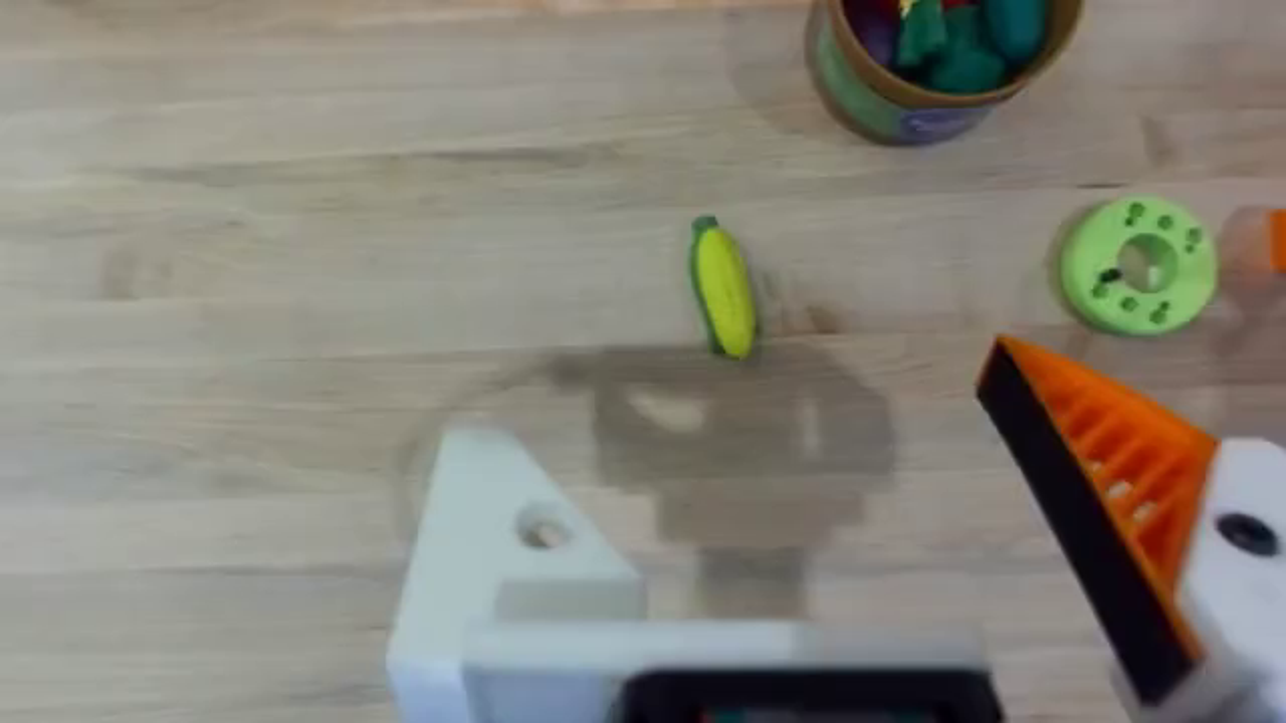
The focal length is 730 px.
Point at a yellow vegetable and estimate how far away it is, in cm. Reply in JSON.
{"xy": [726, 288], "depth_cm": 47.5}
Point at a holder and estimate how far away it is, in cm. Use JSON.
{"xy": [885, 97], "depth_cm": 45.2}
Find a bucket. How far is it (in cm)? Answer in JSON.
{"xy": [935, 59], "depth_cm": 45.3}
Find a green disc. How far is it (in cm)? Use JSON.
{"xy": [1138, 262], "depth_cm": 49.5}
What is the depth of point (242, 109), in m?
0.55
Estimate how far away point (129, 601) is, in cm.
49.3
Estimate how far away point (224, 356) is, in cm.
52.0
